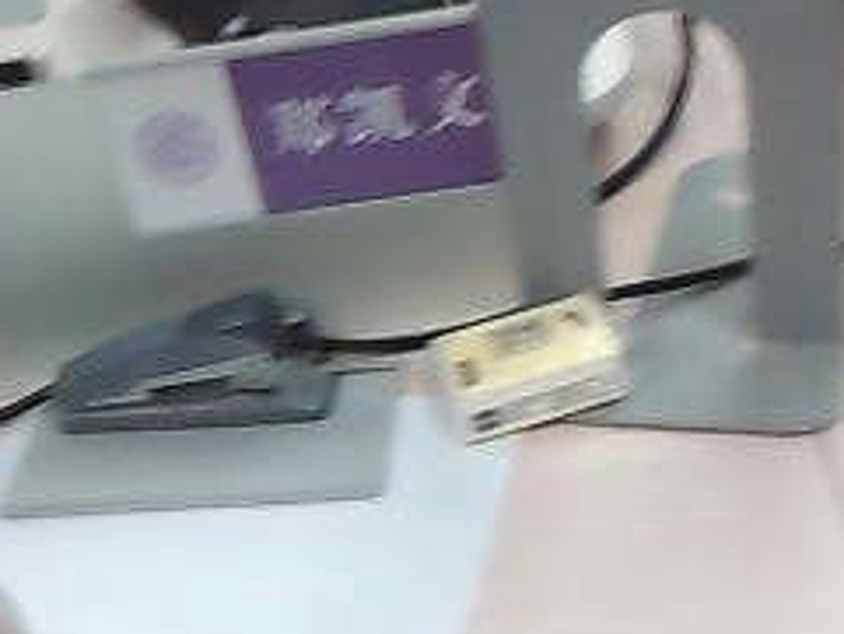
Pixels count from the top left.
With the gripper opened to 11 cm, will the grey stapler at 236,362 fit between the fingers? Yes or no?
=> Yes
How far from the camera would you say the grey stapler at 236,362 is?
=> 74.2 cm
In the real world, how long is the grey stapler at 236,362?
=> 12.0 cm
